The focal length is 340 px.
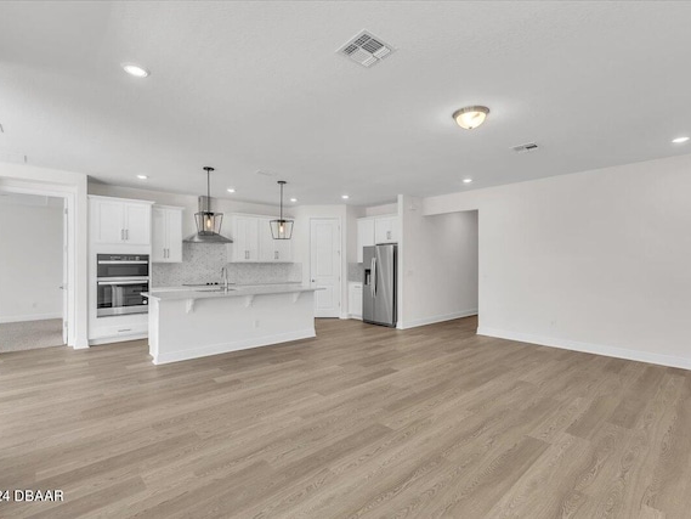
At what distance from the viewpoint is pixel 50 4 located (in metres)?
1.81

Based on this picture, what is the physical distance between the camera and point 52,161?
15.3 feet

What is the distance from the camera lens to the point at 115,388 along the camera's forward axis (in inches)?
143

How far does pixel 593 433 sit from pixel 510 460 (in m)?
0.88

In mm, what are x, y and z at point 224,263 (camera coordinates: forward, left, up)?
(7398, 2605, -78)

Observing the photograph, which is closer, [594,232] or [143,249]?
[594,232]

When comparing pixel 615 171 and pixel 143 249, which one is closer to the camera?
pixel 615 171

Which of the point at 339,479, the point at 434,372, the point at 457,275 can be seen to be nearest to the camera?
the point at 339,479

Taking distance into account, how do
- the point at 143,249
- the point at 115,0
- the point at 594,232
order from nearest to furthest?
1. the point at 115,0
2. the point at 594,232
3. the point at 143,249

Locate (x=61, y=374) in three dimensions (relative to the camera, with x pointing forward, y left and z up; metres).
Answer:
(4.06, 3.31, -1.35)

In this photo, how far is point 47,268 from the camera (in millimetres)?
8013

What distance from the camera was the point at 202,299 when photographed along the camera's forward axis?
4812 millimetres

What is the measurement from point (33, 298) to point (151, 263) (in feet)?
13.6

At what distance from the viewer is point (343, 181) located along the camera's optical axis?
18.7ft

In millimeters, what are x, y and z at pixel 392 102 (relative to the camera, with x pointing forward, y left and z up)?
(2846, -401, 1314)

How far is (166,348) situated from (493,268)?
17.6 feet

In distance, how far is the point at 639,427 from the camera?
271cm

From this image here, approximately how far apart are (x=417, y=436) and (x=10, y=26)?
369 cm

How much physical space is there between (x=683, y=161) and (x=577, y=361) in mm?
2870

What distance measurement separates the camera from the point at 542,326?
215 inches

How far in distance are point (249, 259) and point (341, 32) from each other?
608 cm

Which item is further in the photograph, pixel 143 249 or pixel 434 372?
pixel 143 249

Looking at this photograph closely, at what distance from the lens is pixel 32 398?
338 centimetres
